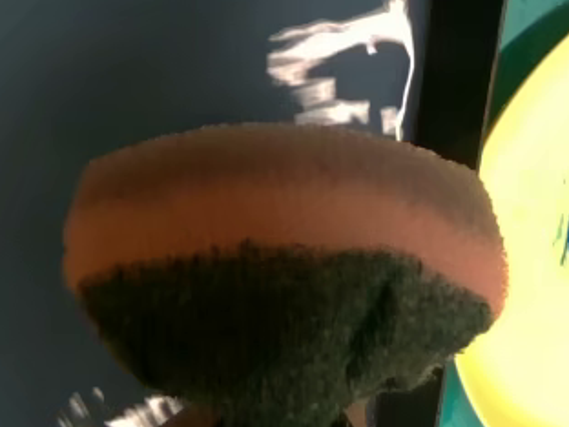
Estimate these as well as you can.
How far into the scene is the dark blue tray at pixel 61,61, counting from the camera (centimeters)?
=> 17.0 cm
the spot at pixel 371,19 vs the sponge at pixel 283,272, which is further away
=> the spot at pixel 371,19
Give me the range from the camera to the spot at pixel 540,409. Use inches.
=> 8.2 in
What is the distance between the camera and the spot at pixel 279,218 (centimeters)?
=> 6.5 cm
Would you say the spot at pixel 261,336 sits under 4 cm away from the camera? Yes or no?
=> no
